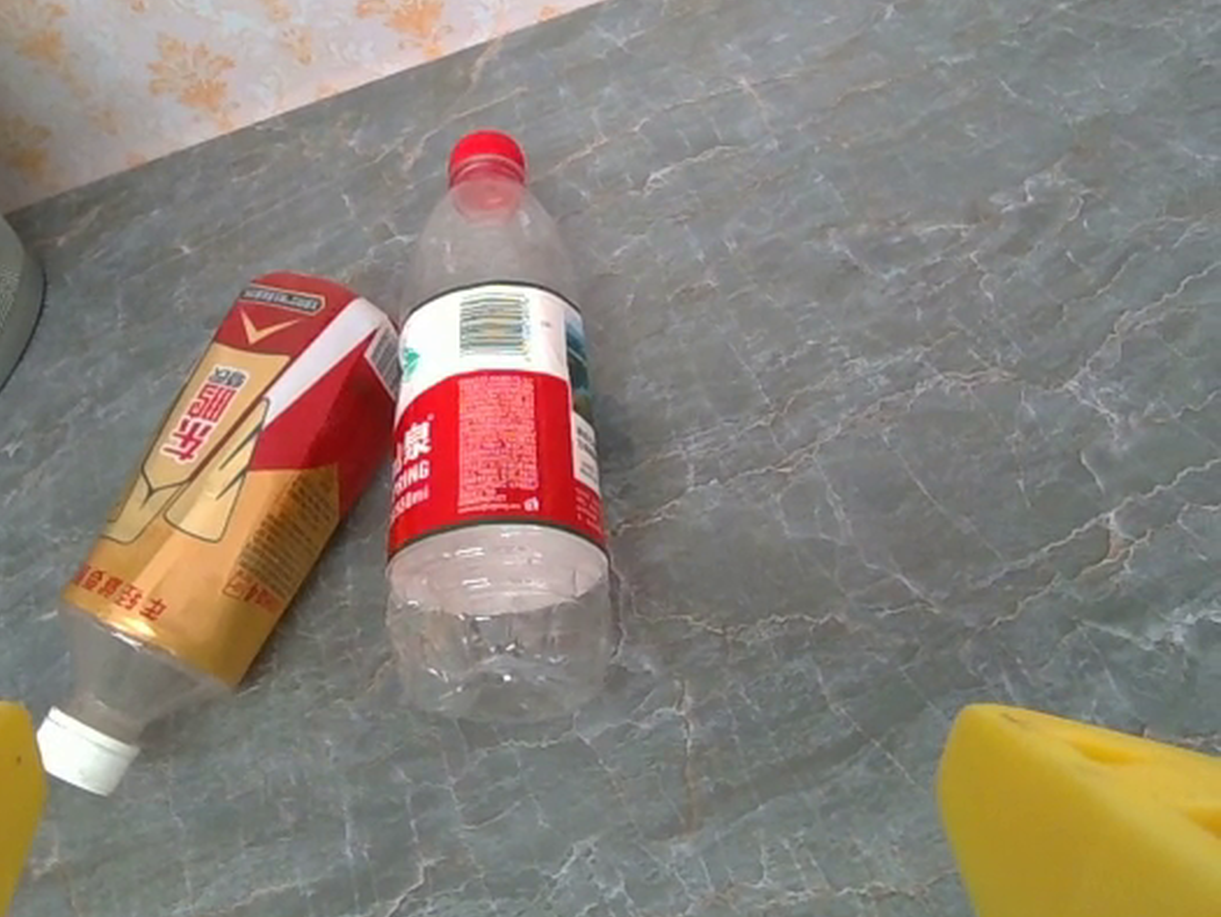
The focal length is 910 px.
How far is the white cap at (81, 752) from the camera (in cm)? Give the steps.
Physical span ≈ 1.6 cm
Edges: (68, 779), (94, 727)
Span in pixels = √((94 − 68)² + (779 − 727)²) = 58 px
Depth = focal length × physical span / span in pixels = 910 × 1.6 / 58 = 25.1 cm
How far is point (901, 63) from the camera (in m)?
0.368
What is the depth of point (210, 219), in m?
0.505
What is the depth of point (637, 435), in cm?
31.4
